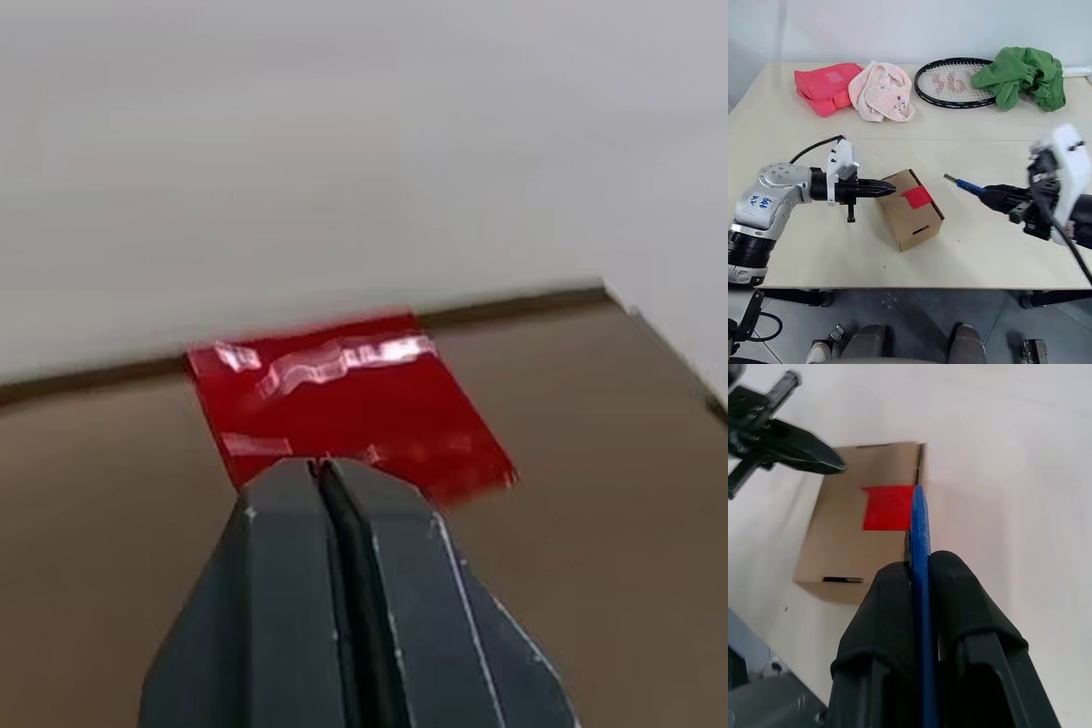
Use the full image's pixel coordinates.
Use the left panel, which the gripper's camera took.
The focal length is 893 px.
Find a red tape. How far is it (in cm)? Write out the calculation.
Position in the image: (343, 404)
Edge pixels: (217, 442), (469, 403)
Span in pixels = √((469 - 217)² + (442 - 403)²) = 255 px
Real span ≈ 4.1 cm
Depth = focal length · real span / span in pixels = 893 · 4.1 / 255 = 14.4 cm
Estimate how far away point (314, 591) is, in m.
0.067
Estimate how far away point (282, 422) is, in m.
0.142
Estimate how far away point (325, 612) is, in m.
0.065
